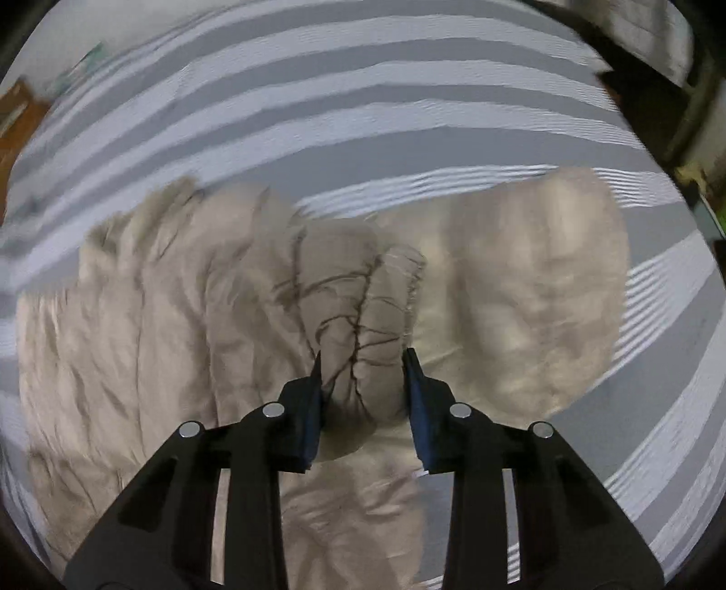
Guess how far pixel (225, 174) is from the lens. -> That's 29 centimetres.
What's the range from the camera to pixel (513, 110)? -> Pixel (513, 110) sits about 32 centimetres away.
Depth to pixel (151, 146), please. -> Maybe 36 centimetres.
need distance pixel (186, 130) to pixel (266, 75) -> About 18 centimetres apart.
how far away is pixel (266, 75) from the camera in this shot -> About 39 centimetres from the camera.
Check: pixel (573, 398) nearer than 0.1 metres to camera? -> No
